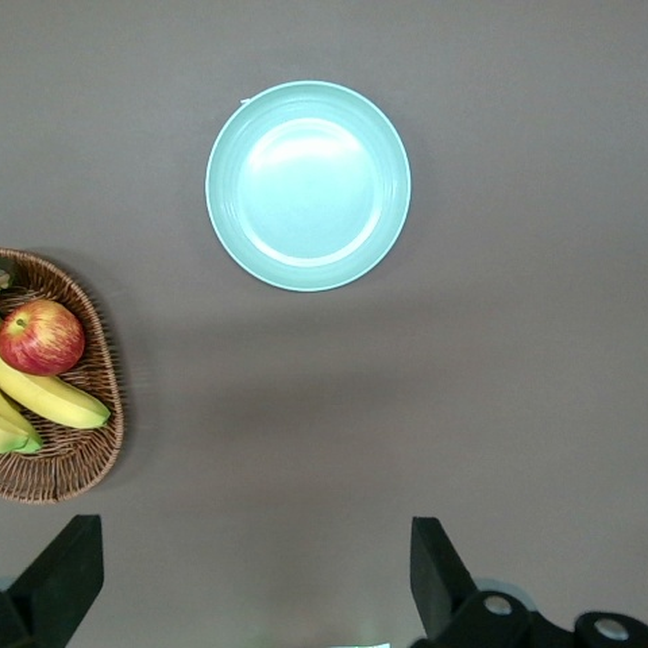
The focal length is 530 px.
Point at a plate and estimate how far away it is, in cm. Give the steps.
Pixel: (307, 169)
Edge pixels: (307, 81), (307, 290)
Size in pixels = 290 - 81 = 209 px
Real size ~ 19.7 cm
Distance = focal length * real size / size in pixels = 530 * 19.7 / 209 = 50.0 cm
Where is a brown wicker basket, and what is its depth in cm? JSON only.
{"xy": [73, 459], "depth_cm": 58.1}
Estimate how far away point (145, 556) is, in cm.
62.0
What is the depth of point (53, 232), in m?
0.53
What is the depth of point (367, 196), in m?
0.52
